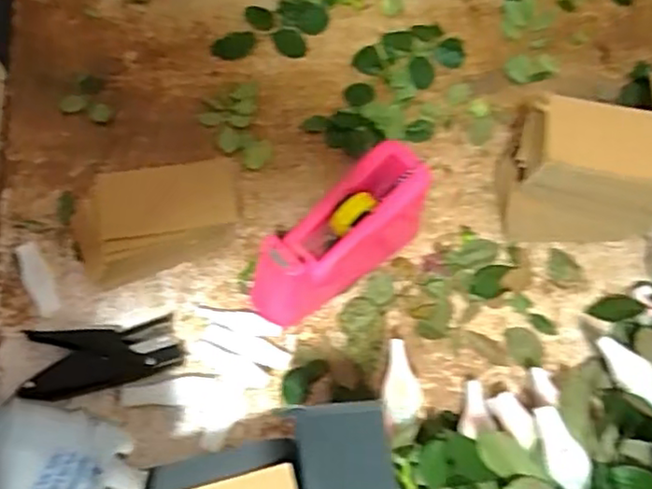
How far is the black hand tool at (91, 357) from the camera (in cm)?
62.3
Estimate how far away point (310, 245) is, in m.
0.612
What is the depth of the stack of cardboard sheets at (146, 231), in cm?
68.3
